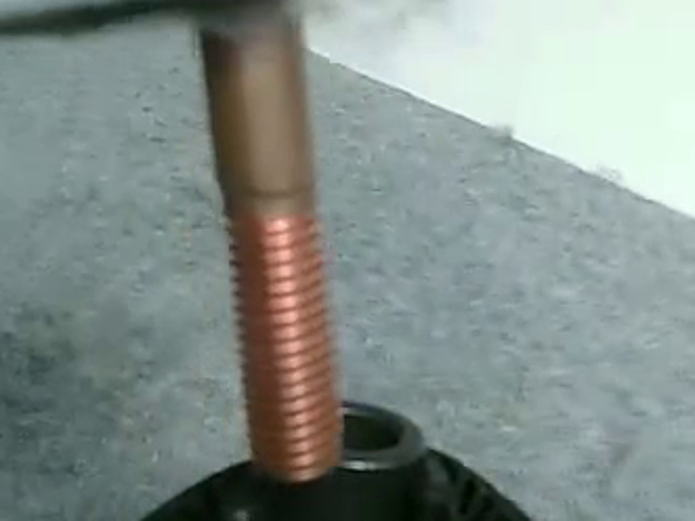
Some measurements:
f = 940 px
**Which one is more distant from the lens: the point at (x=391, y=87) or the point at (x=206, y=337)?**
Probably the point at (x=391, y=87).

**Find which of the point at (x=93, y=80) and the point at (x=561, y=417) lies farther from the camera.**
Probably the point at (x=93, y=80).

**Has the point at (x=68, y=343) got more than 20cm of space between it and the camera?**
Yes

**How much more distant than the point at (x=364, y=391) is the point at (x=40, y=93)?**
Depth difference is 14.9cm.

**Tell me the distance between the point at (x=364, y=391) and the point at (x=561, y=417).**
My estimate is 6.9cm.

